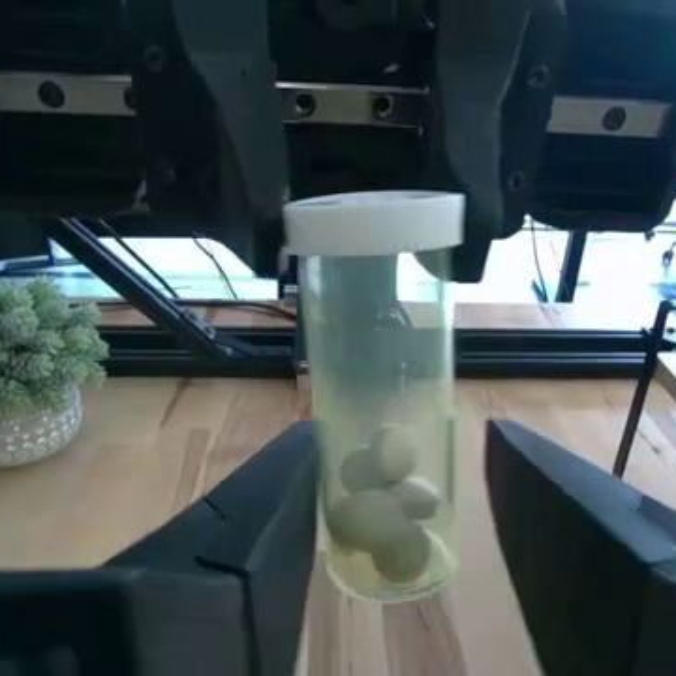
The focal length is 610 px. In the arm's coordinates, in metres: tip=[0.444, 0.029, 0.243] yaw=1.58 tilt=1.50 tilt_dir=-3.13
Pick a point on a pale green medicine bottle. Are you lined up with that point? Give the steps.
Pale green medicine bottle: pixel (372, 241)
Going straight down, the gripper lands at: (413, 441)
Offset right in the picture ≈ -0.010 m
Offset up in the picture ≈ 0.003 m
Picture right, in the arm's axes = (cos(yaw), sin(yaw)) = (cos(1.58), sin(1.58)) = (-0.009, 1.000)
Picture up, in the arm's axes = (-sin(yaw), cos(yaw)) = (-1.000, -0.009)
Move = offset right × picture right + offset up × picture up = -0.010 × (-0.009, 1.000) + 0.003 × (-1.000, -0.009) = (-0.003, -0.010) m
New position = tip + move = (0.444, 0.029) + (-0.003, -0.010) = (0.441, 0.019) m
Distance to move = √((-0.003)² + (-0.010)²) = 0.010 m
Lined up (within 0.02 m)? 0.010 < 0.02, so yes
